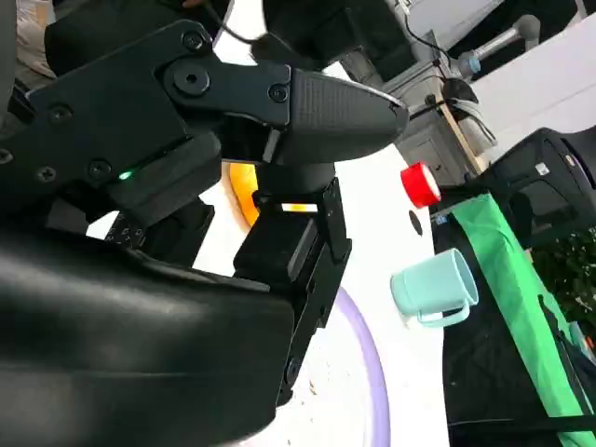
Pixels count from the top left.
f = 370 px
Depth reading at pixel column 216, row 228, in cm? 28
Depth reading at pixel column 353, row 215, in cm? 43
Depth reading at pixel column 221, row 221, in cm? 29
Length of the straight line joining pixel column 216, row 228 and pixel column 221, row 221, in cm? 1
